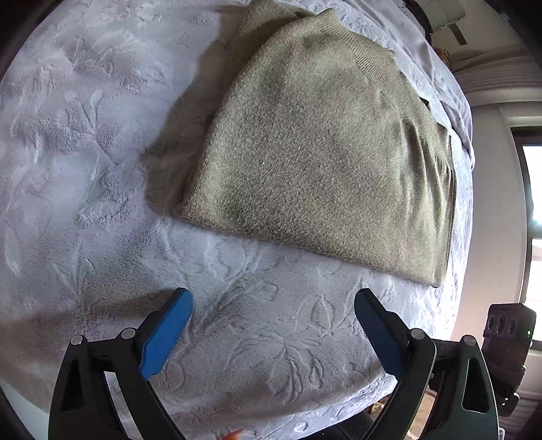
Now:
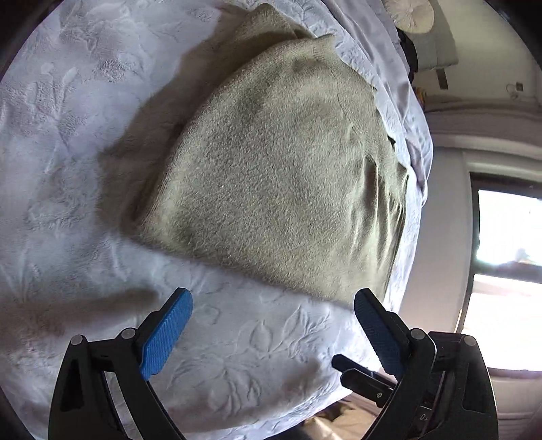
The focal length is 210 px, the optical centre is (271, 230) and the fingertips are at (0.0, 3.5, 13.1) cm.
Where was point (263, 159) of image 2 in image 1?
[298, 132]
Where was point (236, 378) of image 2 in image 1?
[297, 357]
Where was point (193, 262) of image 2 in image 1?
[246, 239]
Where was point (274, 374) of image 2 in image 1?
[337, 352]
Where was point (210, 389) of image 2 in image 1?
[269, 370]
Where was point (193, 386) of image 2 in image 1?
[251, 367]
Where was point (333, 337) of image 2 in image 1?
[398, 311]
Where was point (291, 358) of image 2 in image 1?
[355, 335]
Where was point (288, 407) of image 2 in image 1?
[352, 389]
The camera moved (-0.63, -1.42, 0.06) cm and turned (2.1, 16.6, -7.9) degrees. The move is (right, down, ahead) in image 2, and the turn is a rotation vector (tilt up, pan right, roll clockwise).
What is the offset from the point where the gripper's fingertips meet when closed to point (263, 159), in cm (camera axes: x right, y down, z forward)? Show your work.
Match in image 1: (298, 132)
Lens distortion: too large to triangulate
Depth by eye ≈ 13.0 cm
Right of the camera ≈ -0.5 cm
Down from the camera ≈ -4.6 cm
From the fingertips = (right, down, depth) − fingertips = (-0.5, -4.6, 13.0) − (0.0, 3.5, 13.1) = (-0.5, -8.1, -0.1) cm
Would the fingertips close on that exact spot? no
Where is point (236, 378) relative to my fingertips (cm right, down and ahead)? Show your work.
Match in image 1: (297, 357)
Lens distortion: too large to triangulate
Depth by eye ≈ 14.0 cm
Right of the camera ≈ -2.9 cm
Down from the camera ≈ 12.2 cm
From the fingertips = (right, down, depth) − fingertips = (-2.9, 12.2, 14.0) − (0.0, 3.5, 13.1) = (-2.9, 8.7, 0.9) cm
Would the fingertips close on that exact spot? no
